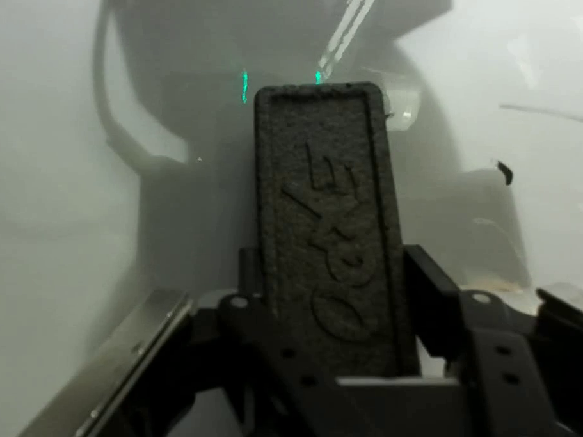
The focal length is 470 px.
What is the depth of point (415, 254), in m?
0.155
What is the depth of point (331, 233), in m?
0.162
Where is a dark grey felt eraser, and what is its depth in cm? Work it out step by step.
Pixel: (328, 203)
Edges: (258, 241), (398, 222)
Size in pixels = sqrt((398 - 258)**2 + (241 - 222)**2) = 141 px
Actual size ~ 4.8 cm
Distance from the camera = focal length * actual size / size in pixels = 470 * 4.8 / 141 = 16.0 cm
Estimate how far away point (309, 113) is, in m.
0.179
